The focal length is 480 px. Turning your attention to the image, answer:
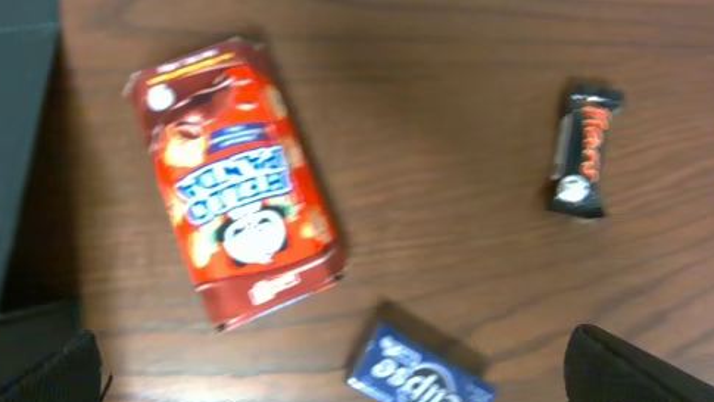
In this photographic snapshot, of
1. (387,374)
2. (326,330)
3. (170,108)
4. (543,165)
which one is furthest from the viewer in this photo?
(543,165)

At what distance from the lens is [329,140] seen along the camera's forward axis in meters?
0.296

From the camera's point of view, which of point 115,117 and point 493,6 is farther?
point 493,6

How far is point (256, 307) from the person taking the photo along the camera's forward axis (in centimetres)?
24.9

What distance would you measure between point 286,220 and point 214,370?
105mm

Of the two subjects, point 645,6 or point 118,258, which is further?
point 645,6

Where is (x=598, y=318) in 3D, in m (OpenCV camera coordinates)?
(0.150, 0.073, 0.309)

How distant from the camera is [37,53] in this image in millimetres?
267

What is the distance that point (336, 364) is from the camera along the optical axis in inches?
11.24

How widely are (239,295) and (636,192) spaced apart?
25.8 centimetres

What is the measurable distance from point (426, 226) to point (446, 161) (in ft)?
0.141

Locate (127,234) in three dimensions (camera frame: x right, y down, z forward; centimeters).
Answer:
(-13.7, 2.0, 27.6)

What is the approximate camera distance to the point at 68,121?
0.908ft

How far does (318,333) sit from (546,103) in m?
0.206

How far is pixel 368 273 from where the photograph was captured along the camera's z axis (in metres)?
0.293

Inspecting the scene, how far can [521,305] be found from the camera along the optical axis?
30.3 cm

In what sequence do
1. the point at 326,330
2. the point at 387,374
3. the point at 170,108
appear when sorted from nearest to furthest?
the point at 170,108, the point at 387,374, the point at 326,330

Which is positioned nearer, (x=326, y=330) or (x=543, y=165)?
(x=326, y=330)

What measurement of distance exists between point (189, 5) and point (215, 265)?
0.168 meters

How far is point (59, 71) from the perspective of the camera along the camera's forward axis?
0.279 m

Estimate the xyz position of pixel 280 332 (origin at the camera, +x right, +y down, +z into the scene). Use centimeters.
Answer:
(-4.6, 7.8, 28.3)

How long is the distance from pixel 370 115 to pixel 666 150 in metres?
0.197

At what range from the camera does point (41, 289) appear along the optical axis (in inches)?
10.53
